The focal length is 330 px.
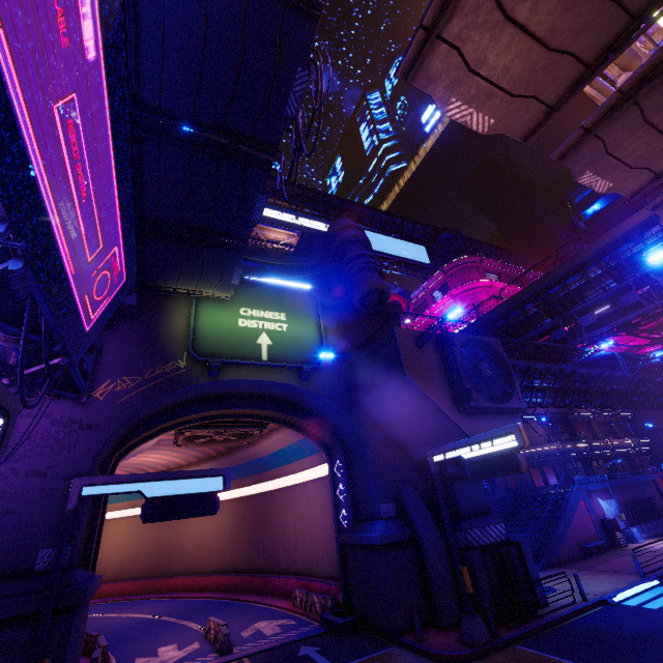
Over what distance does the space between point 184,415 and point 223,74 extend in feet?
51.5

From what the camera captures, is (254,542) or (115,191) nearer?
(115,191)

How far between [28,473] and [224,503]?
83.1 feet

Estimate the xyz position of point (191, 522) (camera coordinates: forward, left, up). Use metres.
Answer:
(36.16, 15.31, -20.85)

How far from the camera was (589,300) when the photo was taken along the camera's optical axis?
79.2 ft

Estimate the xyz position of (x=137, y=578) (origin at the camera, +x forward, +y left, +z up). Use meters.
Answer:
(36.12, 21.17, -26.92)

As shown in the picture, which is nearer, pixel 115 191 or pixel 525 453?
pixel 115 191

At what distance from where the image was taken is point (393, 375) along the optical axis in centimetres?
1722

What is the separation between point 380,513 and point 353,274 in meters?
14.5

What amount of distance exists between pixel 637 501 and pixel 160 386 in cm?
4078

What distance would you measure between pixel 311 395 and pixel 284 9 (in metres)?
16.4

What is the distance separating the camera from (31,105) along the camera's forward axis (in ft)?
18.8

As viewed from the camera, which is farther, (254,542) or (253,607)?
(254,542)

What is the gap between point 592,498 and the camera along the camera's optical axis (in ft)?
93.2

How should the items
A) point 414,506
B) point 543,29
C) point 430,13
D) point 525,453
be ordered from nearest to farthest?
point 430,13, point 543,29, point 414,506, point 525,453

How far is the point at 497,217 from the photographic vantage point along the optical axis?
75375 millimetres

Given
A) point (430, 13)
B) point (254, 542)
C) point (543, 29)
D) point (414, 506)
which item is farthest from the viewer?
point (254, 542)

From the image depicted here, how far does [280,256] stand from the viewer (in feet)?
89.4

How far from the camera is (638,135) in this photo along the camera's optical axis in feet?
27.8

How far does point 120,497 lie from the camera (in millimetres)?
39812

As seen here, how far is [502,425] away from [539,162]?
80.2 m

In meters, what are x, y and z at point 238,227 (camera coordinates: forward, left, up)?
(13.41, 3.75, 4.21)

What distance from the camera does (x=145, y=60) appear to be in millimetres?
8281
